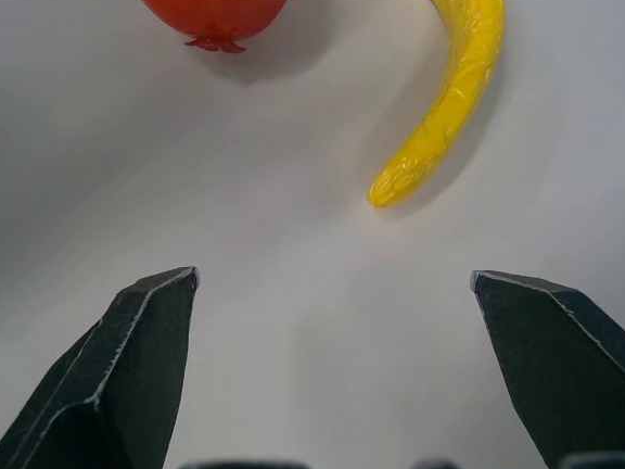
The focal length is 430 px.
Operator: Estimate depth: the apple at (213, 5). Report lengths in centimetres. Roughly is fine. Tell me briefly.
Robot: Seen from the camera, the apple at (213, 5) lies at a depth of 15 cm.
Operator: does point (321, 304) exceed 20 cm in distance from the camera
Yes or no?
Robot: no
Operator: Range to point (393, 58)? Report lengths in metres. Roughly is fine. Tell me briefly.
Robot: Along the camera's viewing axis, point (393, 58) is 0.21 m out.
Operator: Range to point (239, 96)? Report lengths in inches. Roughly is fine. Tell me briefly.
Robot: Point (239, 96) has a depth from the camera of 7 in.
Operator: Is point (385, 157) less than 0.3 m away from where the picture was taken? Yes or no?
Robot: yes
